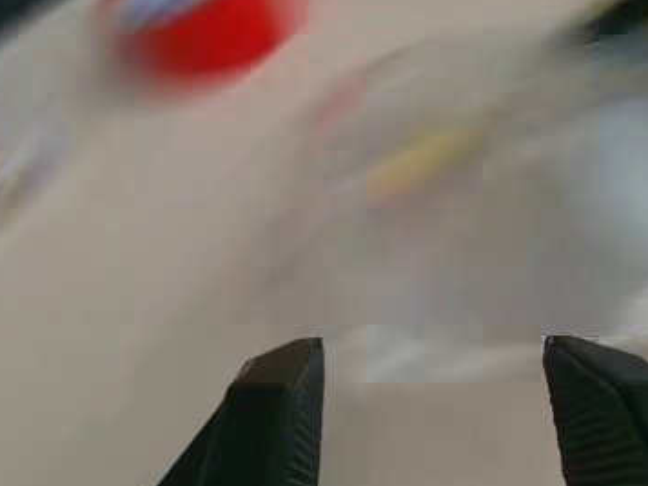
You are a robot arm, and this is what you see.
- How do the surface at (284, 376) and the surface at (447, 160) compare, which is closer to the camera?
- the surface at (284, 376)
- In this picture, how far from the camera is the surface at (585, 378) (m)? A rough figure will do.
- approx. 0.08 meters
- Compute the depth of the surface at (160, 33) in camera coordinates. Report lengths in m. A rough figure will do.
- approx. 0.41 meters
